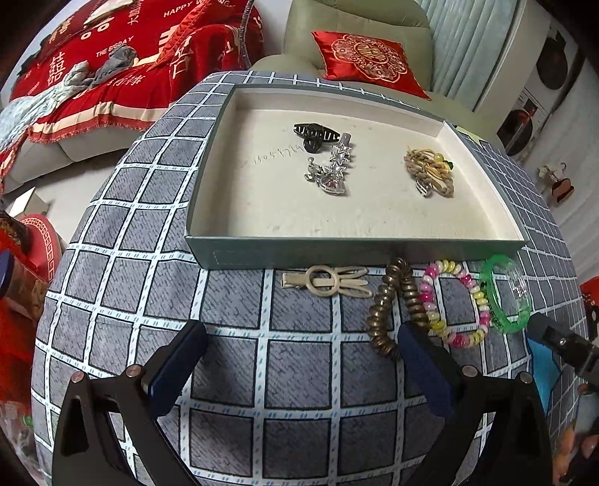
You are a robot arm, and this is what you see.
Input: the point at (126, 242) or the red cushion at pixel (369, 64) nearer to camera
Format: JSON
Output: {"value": "point at (126, 242)"}
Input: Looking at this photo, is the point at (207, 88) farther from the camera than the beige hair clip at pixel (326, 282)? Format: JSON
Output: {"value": true}
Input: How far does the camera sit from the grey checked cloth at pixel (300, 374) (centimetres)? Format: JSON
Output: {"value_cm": 10.8}
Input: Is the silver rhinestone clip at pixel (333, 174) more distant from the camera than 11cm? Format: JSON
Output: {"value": true}
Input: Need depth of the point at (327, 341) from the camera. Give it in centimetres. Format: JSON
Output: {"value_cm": 11.9}
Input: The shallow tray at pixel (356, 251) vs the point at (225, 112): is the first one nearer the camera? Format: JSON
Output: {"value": true}
